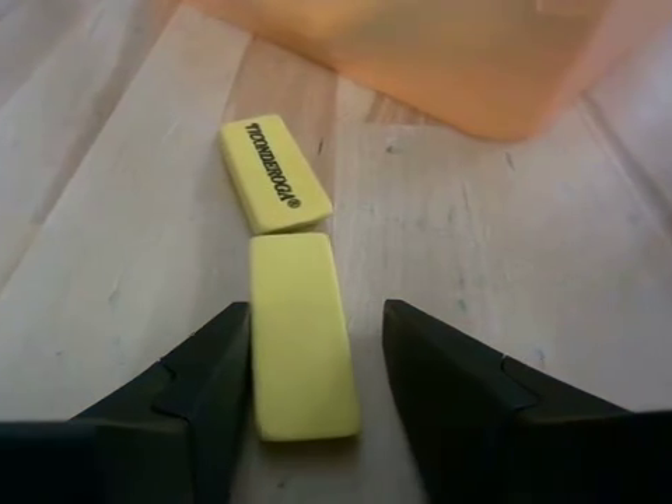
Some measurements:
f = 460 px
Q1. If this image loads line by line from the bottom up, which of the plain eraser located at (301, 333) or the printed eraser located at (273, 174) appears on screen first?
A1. The plain eraser.

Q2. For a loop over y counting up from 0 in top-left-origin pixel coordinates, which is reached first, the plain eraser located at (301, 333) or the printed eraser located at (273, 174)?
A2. The printed eraser.

